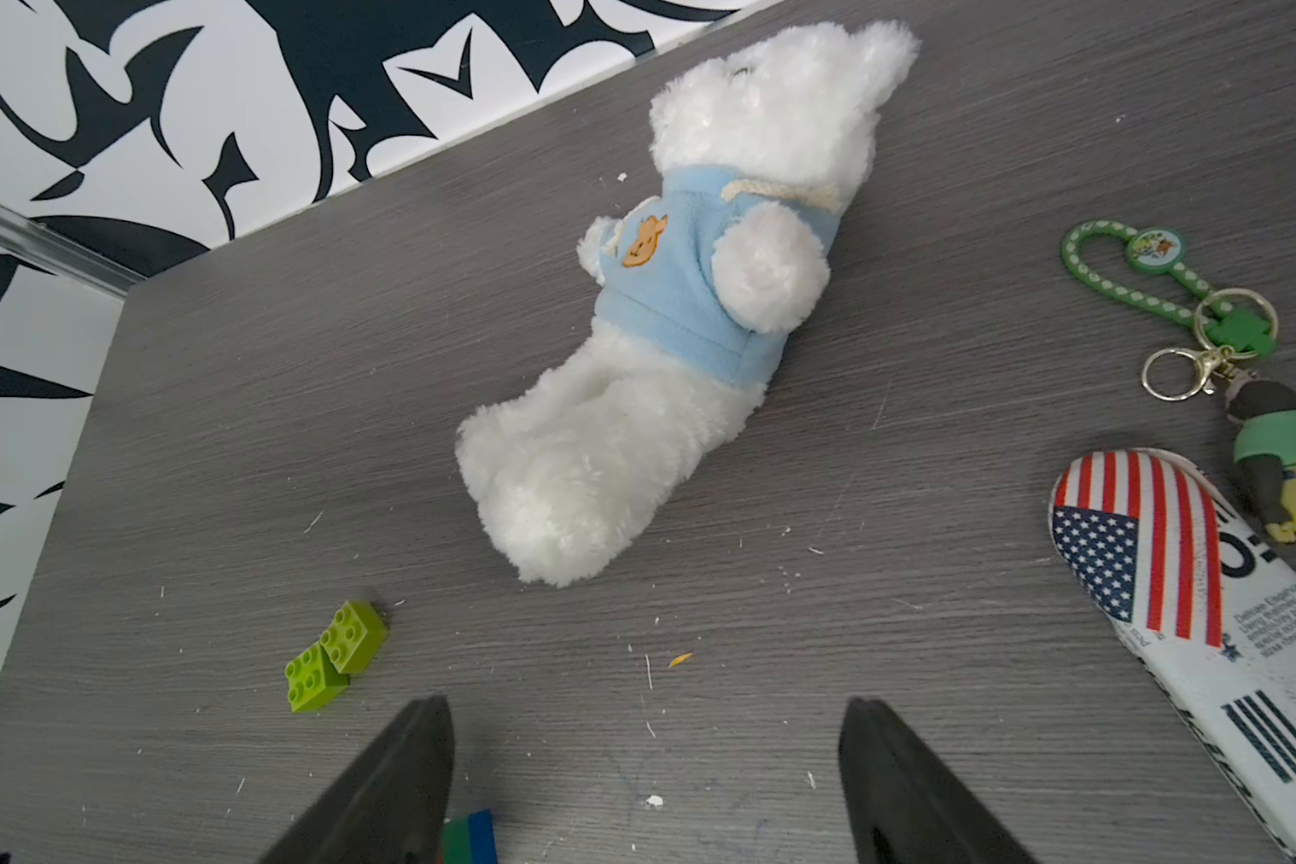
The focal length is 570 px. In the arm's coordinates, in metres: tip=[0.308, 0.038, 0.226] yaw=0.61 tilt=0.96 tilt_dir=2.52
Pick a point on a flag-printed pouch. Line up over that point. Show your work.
Flag-printed pouch: at (1293, 656)
Spot straight below the gripper: (854, 696)
Gap right in the picture ≈ 0.151 m
Gap up in the picture ≈ 0.015 m
Picture right, in the arm's axes = (cos(yaw), sin(yaw)) = (cos(0.61), sin(0.61)) = (0.820, 0.573)
Picture up, in the arm's axes = (-sin(yaw), cos(yaw)) = (-0.573, 0.820)
Move = gap right · picture right + gap up · picture up = 0.151 · (0.820, 0.573) + 0.015 · (-0.573, 0.820) = (0.115, 0.099) m
Goal = tip + move = (0.308, 0.038) + (0.115, 0.099) = (0.423, 0.137) m
Distance to move = √(0.115² + 0.099²) = 0.152 m
Lined up before moving (within 0.02 m)? 0.152 ≥ 0.02, so no
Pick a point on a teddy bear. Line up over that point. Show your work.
Teddy bear: at (723, 130)
Spot straight below the gripper: (854, 696)
Gap right in the picture ≈ -0.018 m
Gap up in the picture ≈ 0.243 m
Picture right, in the arm's axes = (cos(yaw), sin(yaw)) = (cos(0.61), sin(0.61)) = (0.820, 0.573)
Picture up, in the arm's axes = (-sin(yaw), cos(yaw)) = (-0.573, 0.820)
Move = gap right · picture right + gap up · picture up = -0.018 · (0.820, 0.573) + 0.243 · (-0.573, 0.820) = (-0.154, 0.189) m
Goal = tip + move = (0.308, 0.038) + (-0.154, 0.189) = (0.154, 0.227) m
Distance to move = √((-0.154)² + 0.189²) = 0.244 m
Lined up before moving (within 0.02 m)? 0.244 ≥ 0.02, so no
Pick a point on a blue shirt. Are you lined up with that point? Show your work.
Blue shirt: at (661, 300)
Spot straight below the gripper: (854, 696)
Gap right in the picture ≈ -0.057 m
Gap up in the picture ≈ 0.164 m
Picture right, in the arm's axes = (cos(yaw), sin(yaw)) = (cos(0.61), sin(0.61)) = (0.820, 0.573)
Picture up, in the arm's axes = (-sin(yaw), cos(yaw)) = (-0.573, 0.820)
Move = gap right · picture right + gap up · picture up = -0.057 · (0.820, 0.573) + 0.164 · (-0.573, 0.820) = (-0.141, 0.102) m
Goal = tip + move = (0.308, 0.038) + (-0.141, 0.102) = (0.167, 0.140) m
Distance to move = √((-0.141)² + 0.102²) = 0.174 m
Lined up (within 0.02 m)? 0.174 ≥ 0.02, so no
